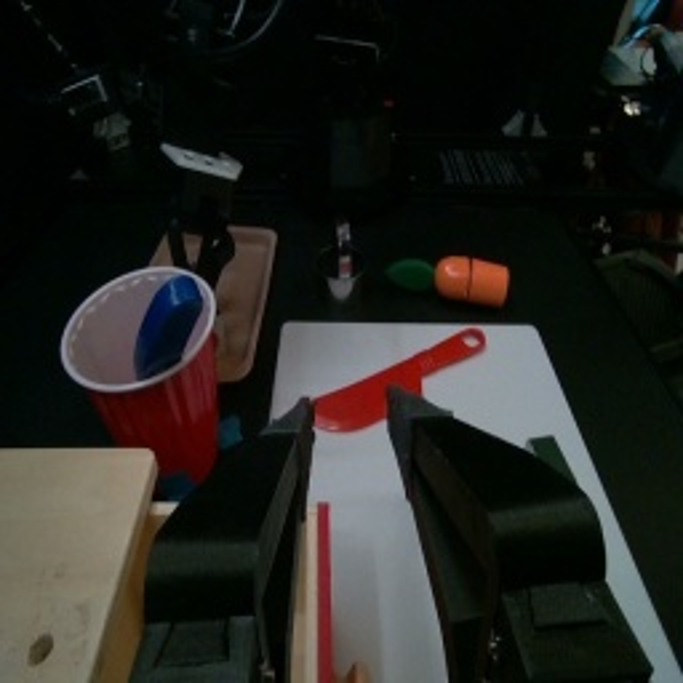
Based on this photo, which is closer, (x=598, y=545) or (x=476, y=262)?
(x=598, y=545)

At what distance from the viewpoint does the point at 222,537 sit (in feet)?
0.239

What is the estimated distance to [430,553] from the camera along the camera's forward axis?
110 millimetres

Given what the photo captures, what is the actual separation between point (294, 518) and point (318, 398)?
231 mm

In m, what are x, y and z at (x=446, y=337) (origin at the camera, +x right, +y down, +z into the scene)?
(0.099, -0.008, 0.390)

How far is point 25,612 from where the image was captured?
6.15 inches

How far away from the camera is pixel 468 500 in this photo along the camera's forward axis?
0.081 m

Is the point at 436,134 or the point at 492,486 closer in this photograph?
the point at 492,486

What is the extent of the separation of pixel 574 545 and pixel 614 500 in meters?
0.275

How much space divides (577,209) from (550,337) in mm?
220

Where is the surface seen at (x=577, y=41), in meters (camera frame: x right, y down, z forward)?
(0.341, -0.334, 0.590)

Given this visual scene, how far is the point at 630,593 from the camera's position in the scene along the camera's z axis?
0.254 meters

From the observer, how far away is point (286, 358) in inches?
14.75

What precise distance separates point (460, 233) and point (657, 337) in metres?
0.351

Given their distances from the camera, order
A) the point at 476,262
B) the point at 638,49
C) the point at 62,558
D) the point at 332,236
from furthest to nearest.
1. the point at 638,49
2. the point at 332,236
3. the point at 476,262
4. the point at 62,558

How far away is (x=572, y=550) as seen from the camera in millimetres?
71

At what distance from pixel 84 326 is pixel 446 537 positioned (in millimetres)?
249

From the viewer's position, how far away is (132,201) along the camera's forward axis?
1.801 ft

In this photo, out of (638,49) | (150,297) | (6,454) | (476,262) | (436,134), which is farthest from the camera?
(638,49)

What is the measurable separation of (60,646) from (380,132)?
48.0 centimetres

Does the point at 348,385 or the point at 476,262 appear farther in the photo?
the point at 476,262

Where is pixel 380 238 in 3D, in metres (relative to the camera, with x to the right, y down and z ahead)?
(0.045, -0.099, 0.493)

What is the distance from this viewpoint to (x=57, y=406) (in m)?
0.344
